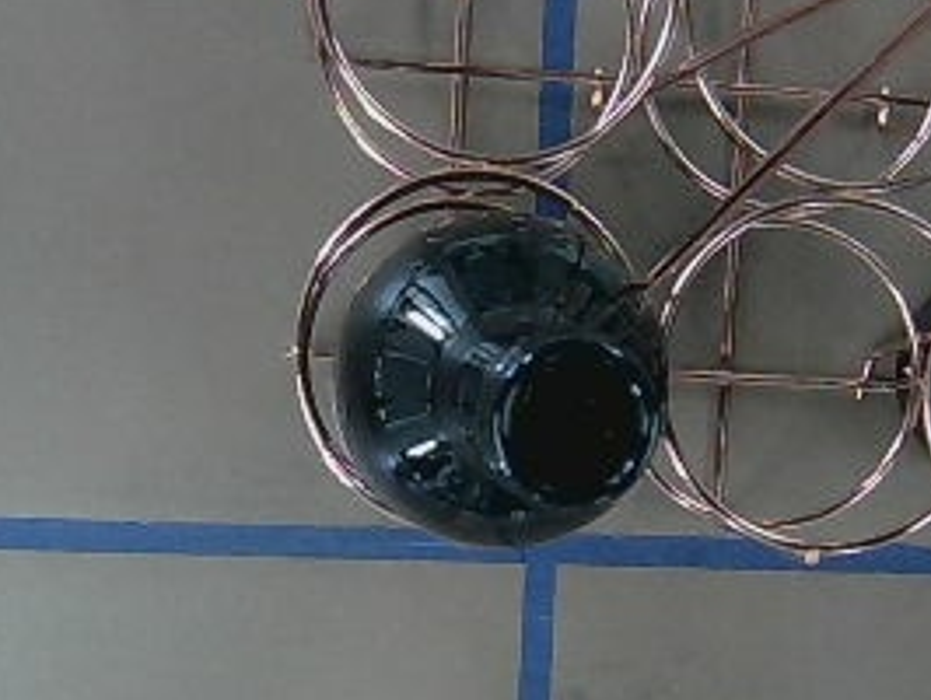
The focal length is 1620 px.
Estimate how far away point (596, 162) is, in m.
0.493
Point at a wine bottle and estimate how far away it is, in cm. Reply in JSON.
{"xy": [502, 369], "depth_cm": 24.8}
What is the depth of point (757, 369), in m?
0.498
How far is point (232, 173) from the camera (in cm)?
48.6
